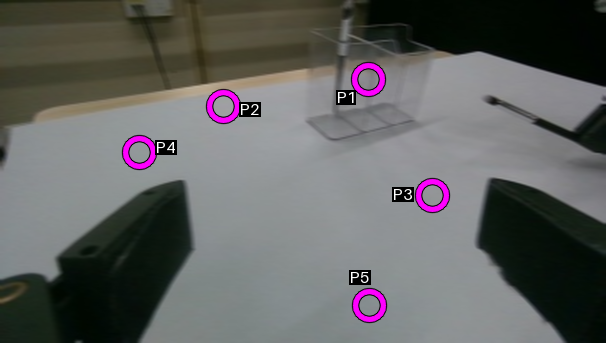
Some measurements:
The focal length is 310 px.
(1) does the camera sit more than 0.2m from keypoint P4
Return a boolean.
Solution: True
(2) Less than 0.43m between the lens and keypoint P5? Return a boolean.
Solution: True
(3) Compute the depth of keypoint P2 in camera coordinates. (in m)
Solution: It's 0.392m away.
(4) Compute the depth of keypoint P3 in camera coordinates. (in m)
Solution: Its depth is about 0.267m.
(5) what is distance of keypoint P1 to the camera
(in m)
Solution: The depth is 0.307m.
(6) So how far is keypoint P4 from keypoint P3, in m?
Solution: Just about 0.277m.
